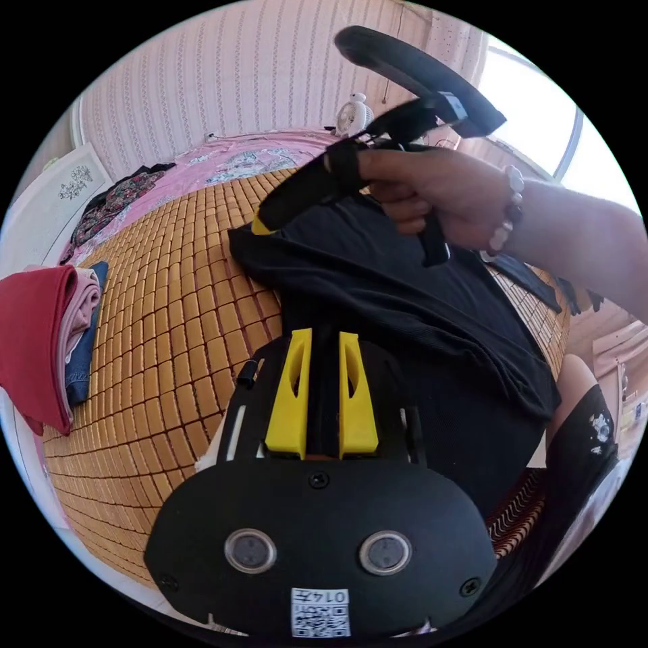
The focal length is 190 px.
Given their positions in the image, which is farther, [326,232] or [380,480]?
[326,232]

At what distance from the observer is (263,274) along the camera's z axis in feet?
0.69

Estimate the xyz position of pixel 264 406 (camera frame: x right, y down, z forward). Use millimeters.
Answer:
(-26, 31, 72)

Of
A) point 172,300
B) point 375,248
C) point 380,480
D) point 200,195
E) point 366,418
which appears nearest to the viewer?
point 380,480

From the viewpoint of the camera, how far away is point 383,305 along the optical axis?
20.5cm

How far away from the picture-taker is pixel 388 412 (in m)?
0.07

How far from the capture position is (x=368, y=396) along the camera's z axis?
0.08 meters

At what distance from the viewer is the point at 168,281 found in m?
0.21

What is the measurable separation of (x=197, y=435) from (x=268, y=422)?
133 millimetres

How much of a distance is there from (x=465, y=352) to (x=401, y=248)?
17.7 cm

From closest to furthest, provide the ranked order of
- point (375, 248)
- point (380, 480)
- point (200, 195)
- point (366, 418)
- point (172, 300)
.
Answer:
point (380, 480), point (366, 418), point (172, 300), point (375, 248), point (200, 195)

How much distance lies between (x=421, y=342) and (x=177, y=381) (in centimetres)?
25.6

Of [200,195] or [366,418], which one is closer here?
[366,418]

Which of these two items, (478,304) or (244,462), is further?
(478,304)

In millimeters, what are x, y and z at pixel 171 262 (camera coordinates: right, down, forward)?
(-239, -106, 223)

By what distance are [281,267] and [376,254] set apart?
0.441ft

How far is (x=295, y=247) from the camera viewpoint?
0.735ft

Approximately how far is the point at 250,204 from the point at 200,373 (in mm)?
322

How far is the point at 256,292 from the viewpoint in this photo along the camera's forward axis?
8.30 inches

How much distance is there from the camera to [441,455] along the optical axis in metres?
0.14

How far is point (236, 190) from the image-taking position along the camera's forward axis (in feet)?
1.11

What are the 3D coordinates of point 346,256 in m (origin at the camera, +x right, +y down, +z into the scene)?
(0.027, -0.100, 0.243)

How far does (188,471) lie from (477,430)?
299 mm
